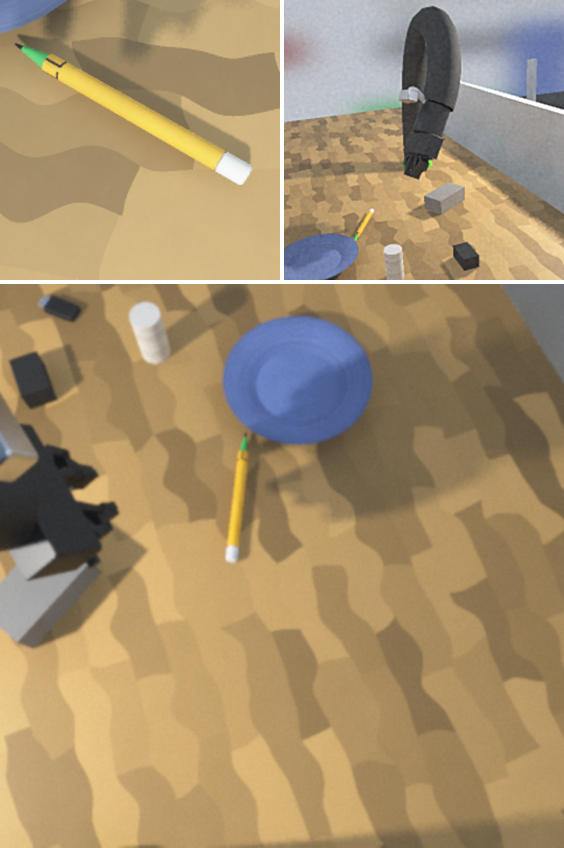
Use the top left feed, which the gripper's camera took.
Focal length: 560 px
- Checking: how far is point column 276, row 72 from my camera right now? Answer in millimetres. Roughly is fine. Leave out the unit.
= 290
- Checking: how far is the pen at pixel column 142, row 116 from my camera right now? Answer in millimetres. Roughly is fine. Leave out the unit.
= 272
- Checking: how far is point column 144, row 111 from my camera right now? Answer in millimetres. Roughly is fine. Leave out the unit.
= 272
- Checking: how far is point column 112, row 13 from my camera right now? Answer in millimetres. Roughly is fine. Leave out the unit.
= 309
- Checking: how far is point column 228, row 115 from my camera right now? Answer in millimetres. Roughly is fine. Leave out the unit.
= 282
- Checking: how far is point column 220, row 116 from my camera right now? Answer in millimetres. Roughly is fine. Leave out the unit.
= 281
